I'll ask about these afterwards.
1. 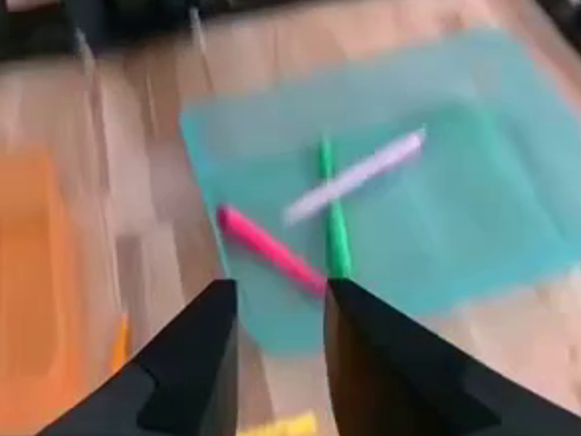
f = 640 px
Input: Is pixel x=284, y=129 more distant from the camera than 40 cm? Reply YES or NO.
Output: YES.
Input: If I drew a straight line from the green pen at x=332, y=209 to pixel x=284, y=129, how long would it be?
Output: Approximately 9.2 cm.
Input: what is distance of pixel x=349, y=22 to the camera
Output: Approximately 61.0 cm.
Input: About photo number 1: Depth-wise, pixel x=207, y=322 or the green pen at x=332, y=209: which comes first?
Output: Pixel x=207, y=322.
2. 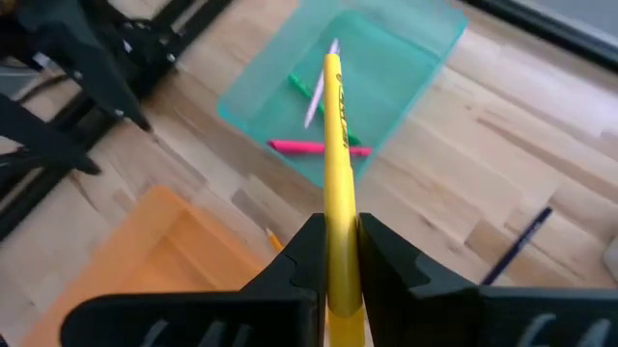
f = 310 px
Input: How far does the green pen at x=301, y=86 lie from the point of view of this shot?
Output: Approximately 42.7 cm.
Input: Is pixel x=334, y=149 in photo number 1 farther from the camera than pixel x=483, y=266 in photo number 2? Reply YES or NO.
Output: YES.
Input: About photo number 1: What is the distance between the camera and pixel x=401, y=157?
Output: Approximately 51.5 cm.
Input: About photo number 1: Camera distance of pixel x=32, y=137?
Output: Approximately 53.8 cm.
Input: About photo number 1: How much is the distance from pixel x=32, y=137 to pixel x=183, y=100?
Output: Approximately 13.5 cm.
